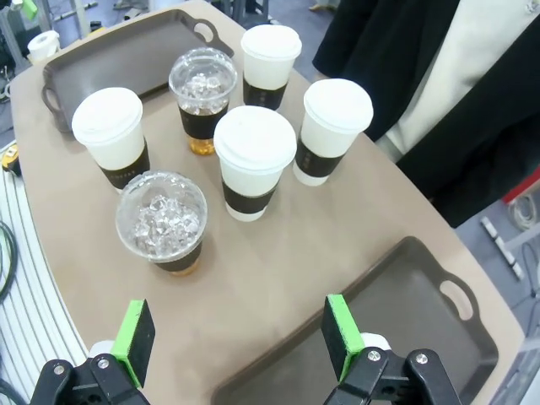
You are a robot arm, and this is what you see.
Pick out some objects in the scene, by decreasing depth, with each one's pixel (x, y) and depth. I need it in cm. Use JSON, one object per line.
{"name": "brown serving tray", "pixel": [139, 56], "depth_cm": 58.6}
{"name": "yellow tape measure", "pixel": [10, 163], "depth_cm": 54.6}
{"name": "brown serving tray", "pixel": [400, 299], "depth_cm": 42.4}
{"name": "white paper coffee cup", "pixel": [271, 52], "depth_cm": 39.1}
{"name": "clear plastic iced cup", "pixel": [202, 81], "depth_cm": 35.1}
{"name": "white paper coffee cup", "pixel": [337, 110], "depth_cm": 35.0}
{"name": "white paper coffee cup", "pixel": [254, 146], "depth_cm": 30.7}
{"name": "white paper coffee cup", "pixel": [107, 122], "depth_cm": 30.0}
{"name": "clear plastic iced cup", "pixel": [161, 217], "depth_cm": 27.5}

